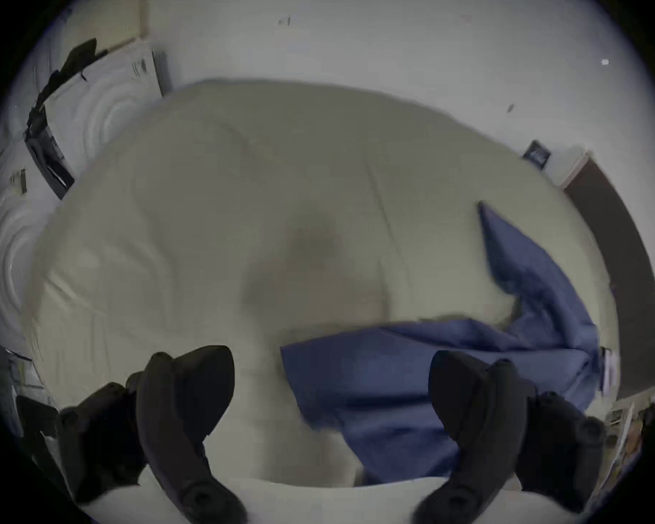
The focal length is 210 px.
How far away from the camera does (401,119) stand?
0.42 metres

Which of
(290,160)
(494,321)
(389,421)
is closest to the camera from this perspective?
(389,421)

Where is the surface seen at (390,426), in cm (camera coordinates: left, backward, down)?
(-5.6, -14.3, 15.1)

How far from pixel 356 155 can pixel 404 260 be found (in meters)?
0.19

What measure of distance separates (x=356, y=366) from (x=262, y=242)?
152 millimetres

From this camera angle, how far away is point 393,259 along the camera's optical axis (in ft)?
0.72

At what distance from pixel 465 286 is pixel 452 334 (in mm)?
68

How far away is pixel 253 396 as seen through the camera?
0.478 ft

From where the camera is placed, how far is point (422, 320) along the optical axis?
0.19 m

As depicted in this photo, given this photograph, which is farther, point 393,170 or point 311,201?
point 393,170

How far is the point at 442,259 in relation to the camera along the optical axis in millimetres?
228

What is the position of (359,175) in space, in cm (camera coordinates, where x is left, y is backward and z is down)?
(-4.5, -27.6, -12.5)

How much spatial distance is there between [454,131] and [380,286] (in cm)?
59.4

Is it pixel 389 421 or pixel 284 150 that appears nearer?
pixel 389 421

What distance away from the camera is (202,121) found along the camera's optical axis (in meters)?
0.32

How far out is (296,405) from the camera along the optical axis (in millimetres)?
147

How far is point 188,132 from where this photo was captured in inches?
11.83

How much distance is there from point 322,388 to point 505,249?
0.33 meters

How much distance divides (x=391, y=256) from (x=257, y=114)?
1.293 ft

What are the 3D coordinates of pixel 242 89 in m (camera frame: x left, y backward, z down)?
(0.260, -0.435, -0.514)

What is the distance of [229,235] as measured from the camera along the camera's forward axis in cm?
21.0

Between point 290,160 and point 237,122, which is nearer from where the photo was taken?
point 290,160

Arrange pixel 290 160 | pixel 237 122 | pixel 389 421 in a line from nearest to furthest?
pixel 389 421, pixel 290 160, pixel 237 122
